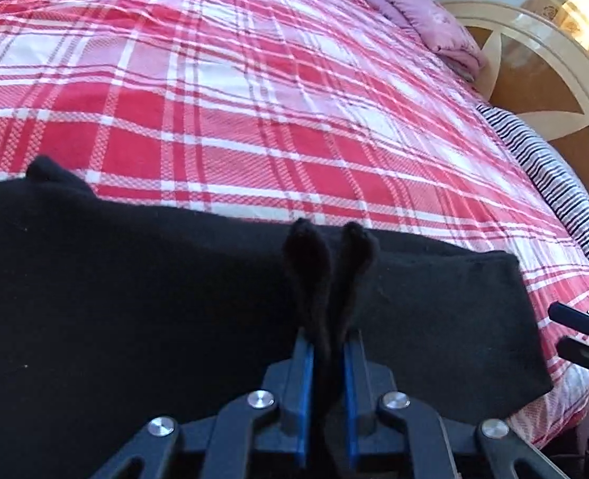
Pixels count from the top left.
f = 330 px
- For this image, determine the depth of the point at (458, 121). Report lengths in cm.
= 57.9
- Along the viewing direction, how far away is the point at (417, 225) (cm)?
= 24.9
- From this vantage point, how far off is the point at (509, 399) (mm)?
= 181
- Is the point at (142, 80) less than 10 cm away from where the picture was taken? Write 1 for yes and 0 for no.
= 0
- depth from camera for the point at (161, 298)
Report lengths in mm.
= 114
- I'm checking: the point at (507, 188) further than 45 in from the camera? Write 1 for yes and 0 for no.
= 0
